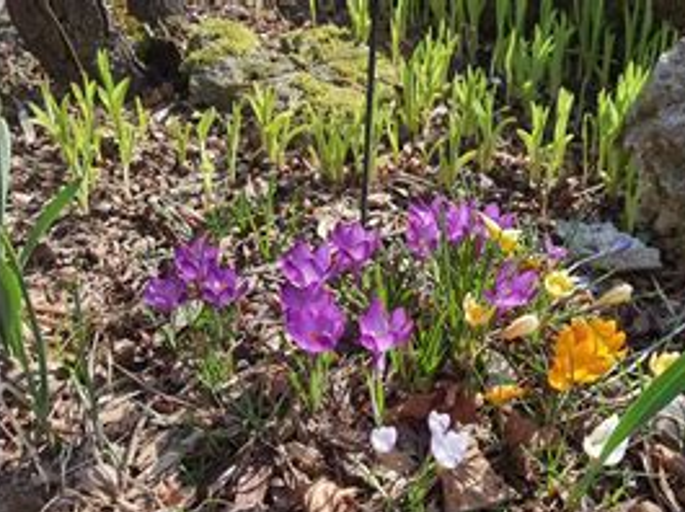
The spot at pixel x=376, y=479 sits 117 cm from the camera.
Seen from the camera, of the gray rock at pixel x=280, y=68 and the small stone at pixel x=608, y=246 the further one is the gray rock.
The small stone at pixel x=608, y=246 and the gray rock at pixel x=280, y=68 are 40 cm apart.
The depth of the crocus clump at pixel x=195, y=280 is 123 cm.
The z-distance from the camera to the spot at pixel x=78, y=11 is 158 cm.
